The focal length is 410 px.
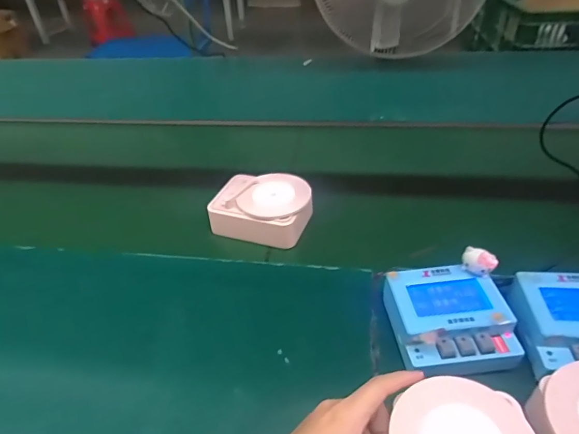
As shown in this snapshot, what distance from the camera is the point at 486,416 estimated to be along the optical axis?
307mm

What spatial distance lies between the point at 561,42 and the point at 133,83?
1381 millimetres

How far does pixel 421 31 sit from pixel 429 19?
3.5cm

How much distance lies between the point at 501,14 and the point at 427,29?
513 mm

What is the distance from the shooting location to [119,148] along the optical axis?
1.385m

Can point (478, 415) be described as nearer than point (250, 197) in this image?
Yes

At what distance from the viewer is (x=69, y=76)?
1.516 m

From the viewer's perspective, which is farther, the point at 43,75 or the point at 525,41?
the point at 43,75

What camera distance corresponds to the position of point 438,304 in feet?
1.303

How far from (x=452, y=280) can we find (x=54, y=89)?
5.329 feet

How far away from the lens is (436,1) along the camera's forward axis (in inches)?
39.87

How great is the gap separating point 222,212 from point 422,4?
0.829 m

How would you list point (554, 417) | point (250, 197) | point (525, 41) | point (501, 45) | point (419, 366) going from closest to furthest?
point (554, 417)
point (419, 366)
point (250, 197)
point (525, 41)
point (501, 45)

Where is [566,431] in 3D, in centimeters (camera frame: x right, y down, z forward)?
(19.6, 15.2, 29.3)

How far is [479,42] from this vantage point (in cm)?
165.6

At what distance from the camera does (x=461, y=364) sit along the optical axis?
368mm

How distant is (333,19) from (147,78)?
28.07 inches

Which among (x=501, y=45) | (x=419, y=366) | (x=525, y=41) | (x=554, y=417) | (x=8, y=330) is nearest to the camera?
(x=554, y=417)

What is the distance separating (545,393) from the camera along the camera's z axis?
1.041 feet

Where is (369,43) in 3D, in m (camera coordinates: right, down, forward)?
(0.222, -0.483, 1.149)

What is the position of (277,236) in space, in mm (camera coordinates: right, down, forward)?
(-15, 26, 543)

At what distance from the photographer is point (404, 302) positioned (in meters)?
0.397

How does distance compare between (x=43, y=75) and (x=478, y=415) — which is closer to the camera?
(x=478, y=415)
